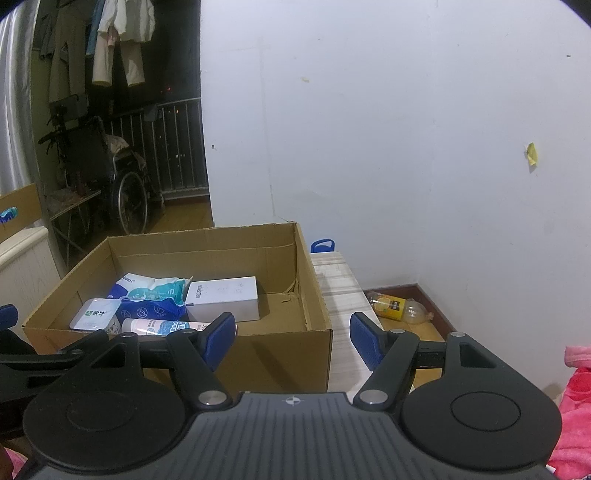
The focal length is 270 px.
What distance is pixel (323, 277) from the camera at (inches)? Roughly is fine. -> 18 in
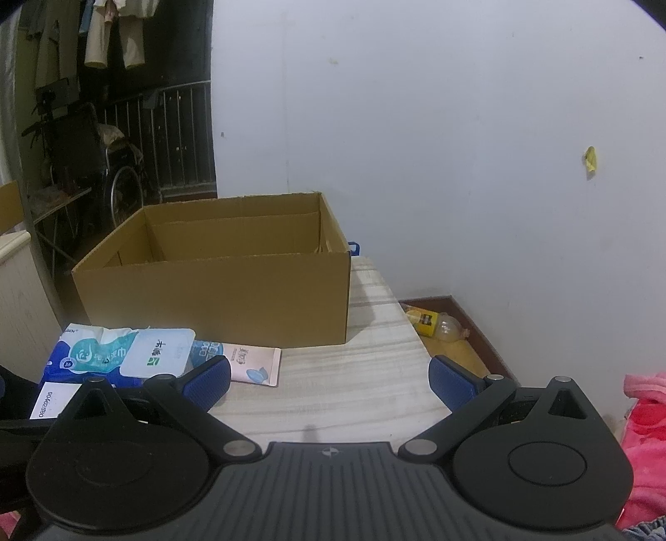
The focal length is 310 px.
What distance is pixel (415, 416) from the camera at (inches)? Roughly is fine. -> 10 in
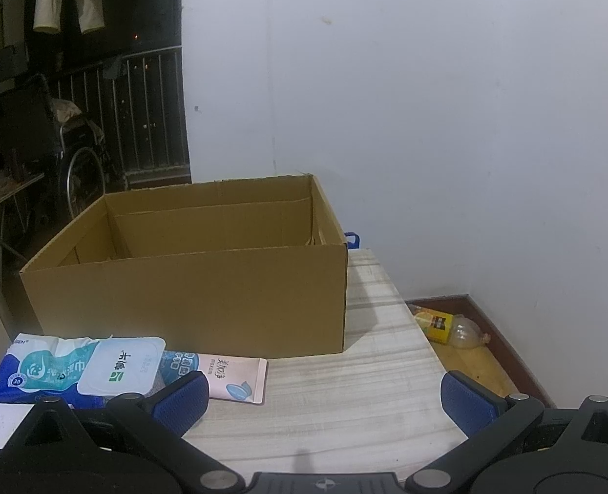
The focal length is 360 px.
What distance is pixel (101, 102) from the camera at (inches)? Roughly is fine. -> 74 in
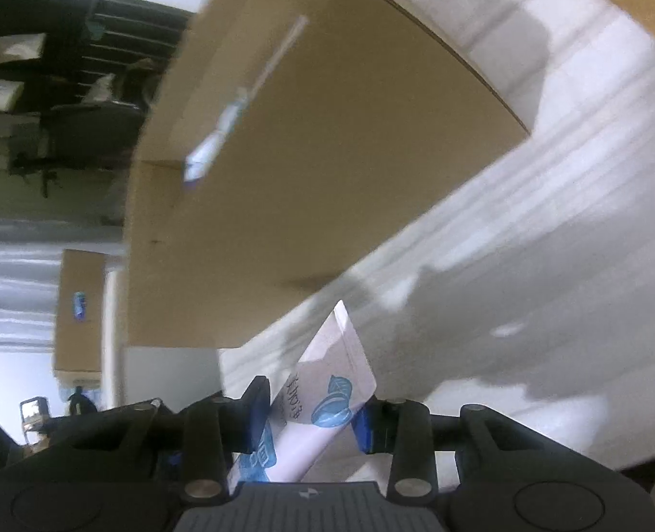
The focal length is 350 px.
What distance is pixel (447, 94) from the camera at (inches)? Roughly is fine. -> 4 in
